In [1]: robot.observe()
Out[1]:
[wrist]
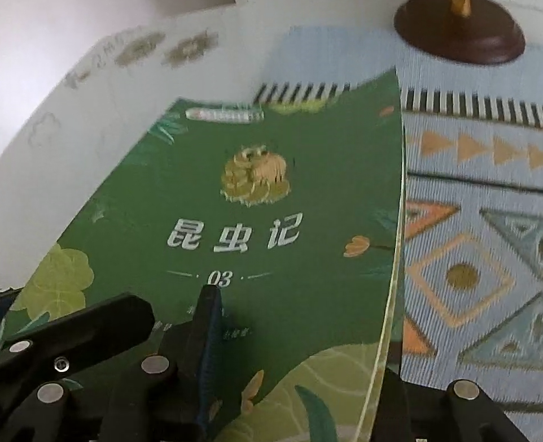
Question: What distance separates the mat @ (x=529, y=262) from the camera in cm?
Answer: Around 15.1 centimetres

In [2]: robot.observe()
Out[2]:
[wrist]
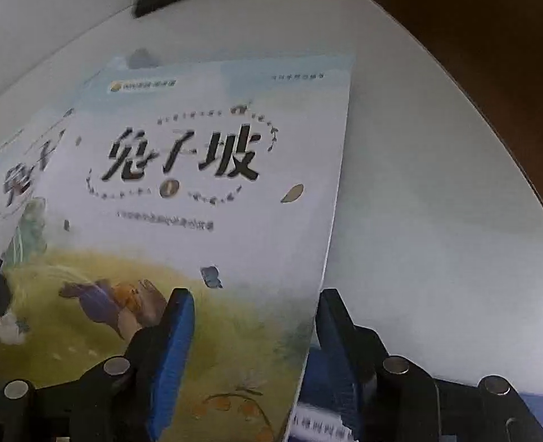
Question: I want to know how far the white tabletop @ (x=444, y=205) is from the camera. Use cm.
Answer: Around 13.0 centimetres

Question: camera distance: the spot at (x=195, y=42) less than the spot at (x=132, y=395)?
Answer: Nope

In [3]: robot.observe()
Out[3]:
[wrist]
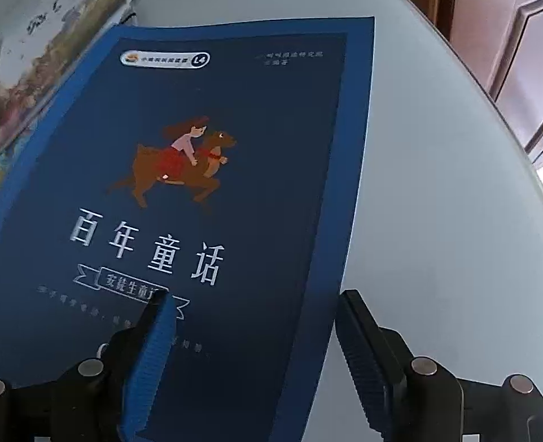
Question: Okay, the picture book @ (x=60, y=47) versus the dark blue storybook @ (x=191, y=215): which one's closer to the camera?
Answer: The dark blue storybook

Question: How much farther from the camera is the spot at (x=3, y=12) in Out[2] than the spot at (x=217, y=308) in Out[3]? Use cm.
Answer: 8.7 centimetres

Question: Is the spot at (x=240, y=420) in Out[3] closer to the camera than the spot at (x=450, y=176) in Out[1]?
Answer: Yep

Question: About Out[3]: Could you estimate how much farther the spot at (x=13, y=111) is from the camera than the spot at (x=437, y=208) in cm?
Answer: Around 9.5 centimetres

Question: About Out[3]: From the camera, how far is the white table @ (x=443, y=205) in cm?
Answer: Around 12.2 centimetres

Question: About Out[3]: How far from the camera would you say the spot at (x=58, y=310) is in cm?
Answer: Around 13.1 centimetres

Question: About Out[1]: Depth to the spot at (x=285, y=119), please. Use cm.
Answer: Around 20.1 centimetres

